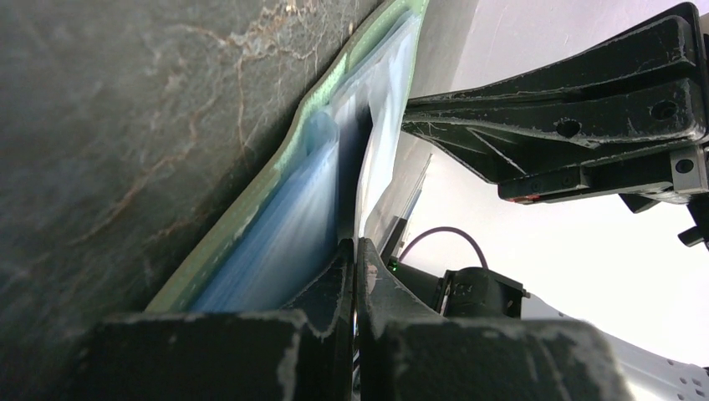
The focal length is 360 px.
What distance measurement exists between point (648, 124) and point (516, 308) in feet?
0.86

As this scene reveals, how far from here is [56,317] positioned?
0.04 metres

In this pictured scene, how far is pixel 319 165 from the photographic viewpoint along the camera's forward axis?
0.09 metres

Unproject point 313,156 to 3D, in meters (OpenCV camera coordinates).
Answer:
(-0.012, -0.012, 0.092)

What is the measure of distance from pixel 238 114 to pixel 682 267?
774 mm

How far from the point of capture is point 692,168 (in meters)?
0.15

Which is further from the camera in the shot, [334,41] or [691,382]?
[691,382]

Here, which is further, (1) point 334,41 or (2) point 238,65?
(1) point 334,41

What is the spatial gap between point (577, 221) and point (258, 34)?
68.3 cm

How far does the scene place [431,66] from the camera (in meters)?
0.27

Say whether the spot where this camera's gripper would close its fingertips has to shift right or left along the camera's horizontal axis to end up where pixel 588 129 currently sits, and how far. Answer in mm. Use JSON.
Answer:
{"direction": "right", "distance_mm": 100}

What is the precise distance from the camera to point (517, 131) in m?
0.17

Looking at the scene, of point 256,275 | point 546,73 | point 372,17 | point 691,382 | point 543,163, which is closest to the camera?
point 256,275

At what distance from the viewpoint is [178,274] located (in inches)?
2.50

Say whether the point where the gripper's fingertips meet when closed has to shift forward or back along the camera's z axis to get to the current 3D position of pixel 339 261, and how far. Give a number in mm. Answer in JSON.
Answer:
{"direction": "back", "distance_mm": 36}

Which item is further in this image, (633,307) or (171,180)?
(633,307)

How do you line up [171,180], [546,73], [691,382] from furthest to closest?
[691,382]
[546,73]
[171,180]

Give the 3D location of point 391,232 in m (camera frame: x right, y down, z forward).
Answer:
(0.038, 0.038, 0.443)

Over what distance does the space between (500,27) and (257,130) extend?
0.55 metres

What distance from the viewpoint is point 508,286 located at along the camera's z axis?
1.229ft

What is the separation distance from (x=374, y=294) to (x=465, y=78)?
1.793 feet

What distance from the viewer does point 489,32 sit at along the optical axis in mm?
527

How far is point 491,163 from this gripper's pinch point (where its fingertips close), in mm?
110

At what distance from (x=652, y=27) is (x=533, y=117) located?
55 millimetres

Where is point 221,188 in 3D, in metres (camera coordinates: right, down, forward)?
(-0.026, -0.003, 0.069)

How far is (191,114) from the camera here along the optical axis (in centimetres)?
5.4

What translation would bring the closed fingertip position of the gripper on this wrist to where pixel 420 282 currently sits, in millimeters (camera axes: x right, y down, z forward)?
(66, 69, 240)
